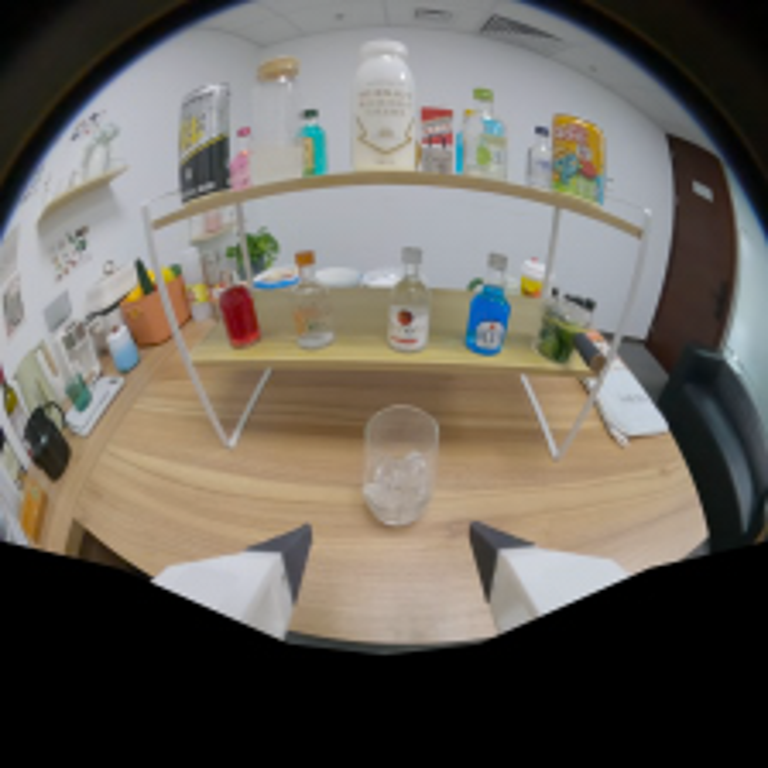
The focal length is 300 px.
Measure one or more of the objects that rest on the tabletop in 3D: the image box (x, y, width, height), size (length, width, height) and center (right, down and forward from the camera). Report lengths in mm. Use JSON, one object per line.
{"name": "clear glass with ice", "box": [363, 405, 76, 120], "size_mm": [67, 64, 134], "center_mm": [15, 94, 285]}

